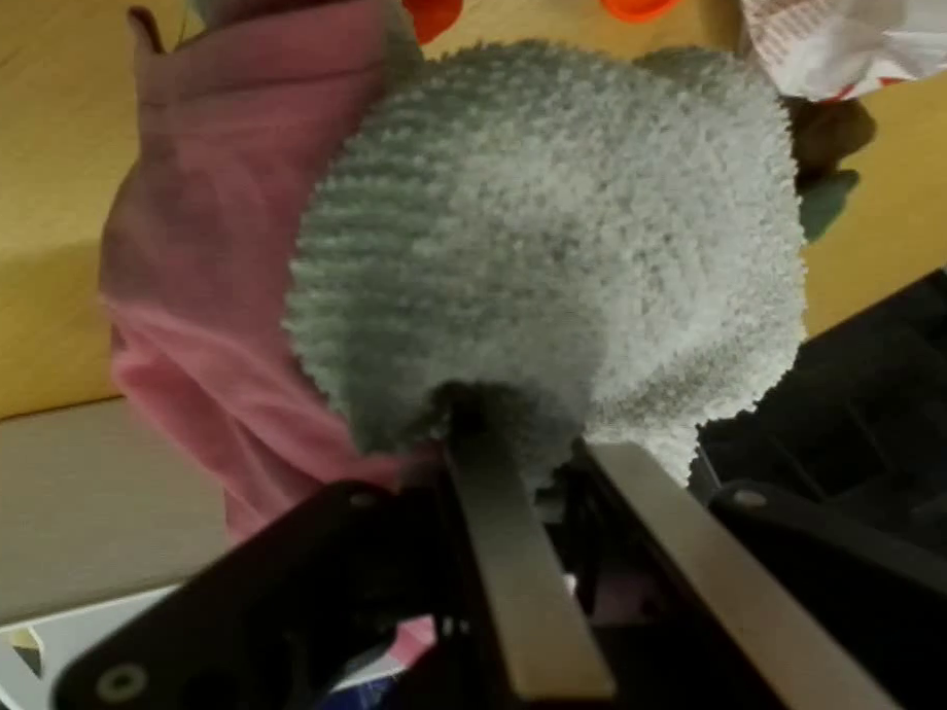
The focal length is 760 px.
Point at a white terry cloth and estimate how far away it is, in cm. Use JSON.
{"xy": [554, 235], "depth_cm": 12.7}
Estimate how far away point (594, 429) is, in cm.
14.4
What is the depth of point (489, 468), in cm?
11.9
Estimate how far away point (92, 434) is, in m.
0.522
